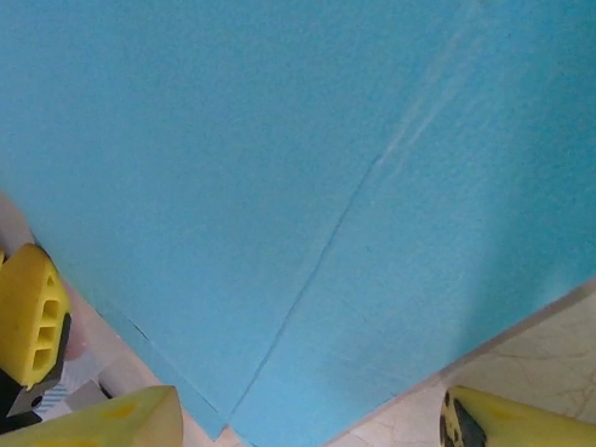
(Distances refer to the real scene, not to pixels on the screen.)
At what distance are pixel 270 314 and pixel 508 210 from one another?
2.64 inches

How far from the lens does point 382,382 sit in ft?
0.328

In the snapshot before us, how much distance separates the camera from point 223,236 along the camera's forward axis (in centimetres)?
11.1

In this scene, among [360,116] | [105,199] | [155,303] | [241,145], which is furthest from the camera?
[155,303]

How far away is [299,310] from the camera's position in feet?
0.348

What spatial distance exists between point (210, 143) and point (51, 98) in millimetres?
67

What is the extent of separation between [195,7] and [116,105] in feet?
0.138

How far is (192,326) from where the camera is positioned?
0.512 ft

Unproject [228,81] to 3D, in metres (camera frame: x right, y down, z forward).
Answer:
(-0.012, -0.025, 0.083)

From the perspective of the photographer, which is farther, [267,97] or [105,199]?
[105,199]

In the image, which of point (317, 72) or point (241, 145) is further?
point (241, 145)

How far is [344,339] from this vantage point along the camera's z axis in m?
0.100

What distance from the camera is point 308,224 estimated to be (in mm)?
89

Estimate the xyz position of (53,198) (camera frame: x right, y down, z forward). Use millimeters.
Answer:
(-93, -10, 182)

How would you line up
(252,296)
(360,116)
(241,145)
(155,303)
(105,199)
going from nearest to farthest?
(360,116), (241,145), (252,296), (105,199), (155,303)

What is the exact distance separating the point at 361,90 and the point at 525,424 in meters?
0.056

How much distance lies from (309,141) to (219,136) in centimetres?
2.3

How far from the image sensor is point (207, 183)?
10.4cm

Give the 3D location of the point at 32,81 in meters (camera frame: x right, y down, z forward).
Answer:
(-0.076, -0.041, 0.136)

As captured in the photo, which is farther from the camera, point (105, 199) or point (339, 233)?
point (105, 199)

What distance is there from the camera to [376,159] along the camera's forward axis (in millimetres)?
71

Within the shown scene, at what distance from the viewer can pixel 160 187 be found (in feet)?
0.390

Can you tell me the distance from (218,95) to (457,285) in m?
0.053
